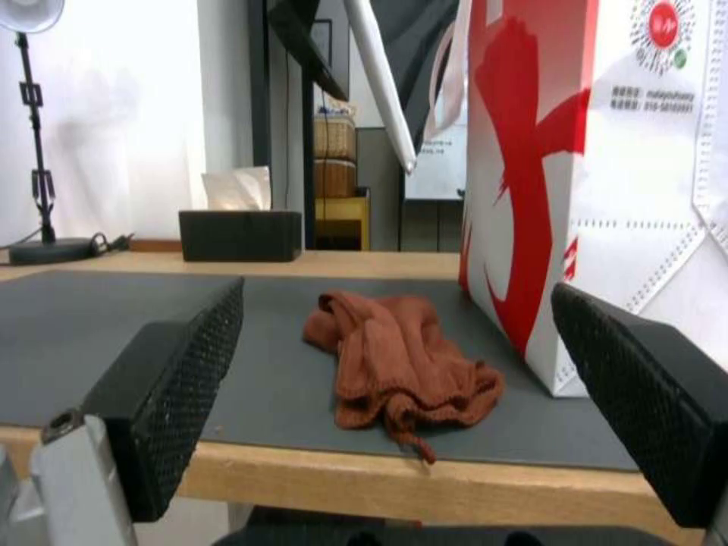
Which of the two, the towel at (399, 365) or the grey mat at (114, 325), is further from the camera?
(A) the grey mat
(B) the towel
A
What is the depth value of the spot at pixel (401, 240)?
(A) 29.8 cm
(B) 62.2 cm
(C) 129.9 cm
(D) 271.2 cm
D
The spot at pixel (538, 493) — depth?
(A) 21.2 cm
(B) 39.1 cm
A
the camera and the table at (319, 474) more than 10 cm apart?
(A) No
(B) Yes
B
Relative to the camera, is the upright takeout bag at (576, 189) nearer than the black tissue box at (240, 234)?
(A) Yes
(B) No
A
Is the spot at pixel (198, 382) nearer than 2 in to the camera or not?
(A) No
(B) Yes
A
